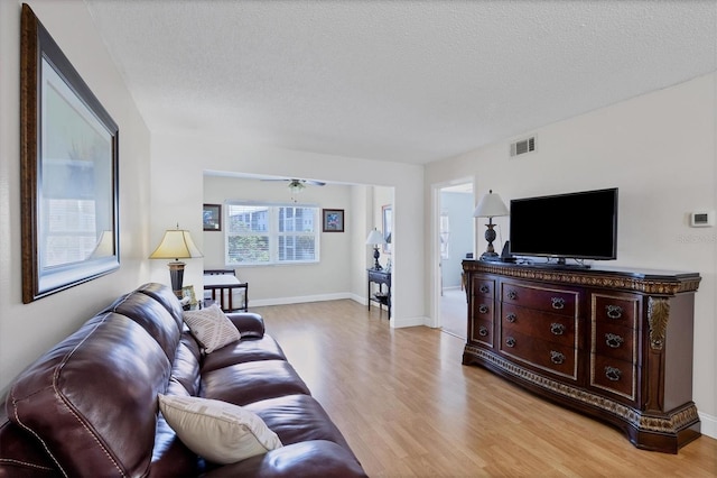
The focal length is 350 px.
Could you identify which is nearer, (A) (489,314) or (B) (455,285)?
(A) (489,314)

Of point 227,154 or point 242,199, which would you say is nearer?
point 227,154

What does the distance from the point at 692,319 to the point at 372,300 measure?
4.47m

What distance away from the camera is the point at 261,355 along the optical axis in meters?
2.37

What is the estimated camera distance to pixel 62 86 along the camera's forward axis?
1.38m

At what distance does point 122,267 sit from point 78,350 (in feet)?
5.56

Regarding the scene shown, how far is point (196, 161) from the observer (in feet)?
12.6

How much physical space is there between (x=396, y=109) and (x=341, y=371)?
247cm

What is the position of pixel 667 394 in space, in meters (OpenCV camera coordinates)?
(1.95, 0.98, 2.21)

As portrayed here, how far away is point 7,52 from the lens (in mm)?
1043

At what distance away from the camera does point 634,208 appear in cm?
273

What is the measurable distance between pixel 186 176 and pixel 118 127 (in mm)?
1584

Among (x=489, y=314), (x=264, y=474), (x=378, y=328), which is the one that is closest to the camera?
(x=264, y=474)

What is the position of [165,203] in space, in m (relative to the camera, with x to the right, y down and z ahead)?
(-2.04, -0.37, 3.69)

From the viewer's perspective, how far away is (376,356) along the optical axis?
382 centimetres

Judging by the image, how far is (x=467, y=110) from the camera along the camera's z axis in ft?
9.86

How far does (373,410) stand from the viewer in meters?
2.62

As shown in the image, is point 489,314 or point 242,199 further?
point 242,199

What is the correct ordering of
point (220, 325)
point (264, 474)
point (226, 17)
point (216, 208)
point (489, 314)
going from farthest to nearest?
1. point (216, 208)
2. point (489, 314)
3. point (220, 325)
4. point (226, 17)
5. point (264, 474)

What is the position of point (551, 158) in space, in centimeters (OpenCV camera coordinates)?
(185, -77, 334)

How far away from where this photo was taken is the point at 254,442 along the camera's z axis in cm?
108

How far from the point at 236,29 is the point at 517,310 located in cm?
294

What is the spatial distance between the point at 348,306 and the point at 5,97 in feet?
19.0
